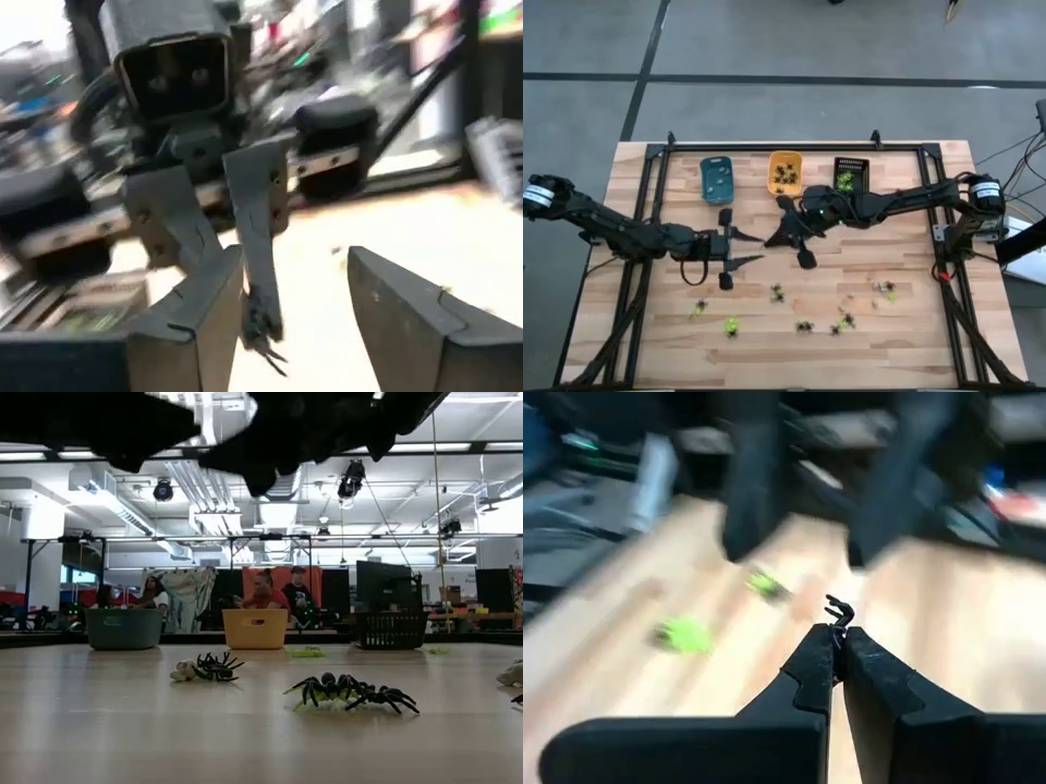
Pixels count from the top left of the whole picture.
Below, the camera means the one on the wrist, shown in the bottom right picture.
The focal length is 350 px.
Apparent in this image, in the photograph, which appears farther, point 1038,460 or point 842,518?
point 842,518

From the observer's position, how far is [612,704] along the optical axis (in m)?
0.309

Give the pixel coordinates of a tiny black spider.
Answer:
(846, 612)

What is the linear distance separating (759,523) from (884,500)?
40 millimetres

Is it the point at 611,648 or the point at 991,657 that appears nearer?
the point at 991,657

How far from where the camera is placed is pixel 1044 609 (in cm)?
36.7

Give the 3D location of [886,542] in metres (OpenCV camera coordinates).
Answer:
(0.028, -0.013, 0.095)

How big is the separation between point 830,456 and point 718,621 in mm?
254

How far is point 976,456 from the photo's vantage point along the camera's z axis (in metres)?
0.119

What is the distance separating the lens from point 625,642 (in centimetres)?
35.7

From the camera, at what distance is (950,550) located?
45.1 centimetres

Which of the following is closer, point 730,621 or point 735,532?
point 735,532

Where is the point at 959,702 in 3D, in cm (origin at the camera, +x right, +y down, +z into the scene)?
(3.1, 2.0, 6.1)

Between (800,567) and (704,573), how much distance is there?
0.377 feet

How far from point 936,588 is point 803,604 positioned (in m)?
0.156

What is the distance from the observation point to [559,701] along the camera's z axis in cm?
31.3

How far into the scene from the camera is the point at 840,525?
1.642ft

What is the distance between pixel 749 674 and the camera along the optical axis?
32.5 cm
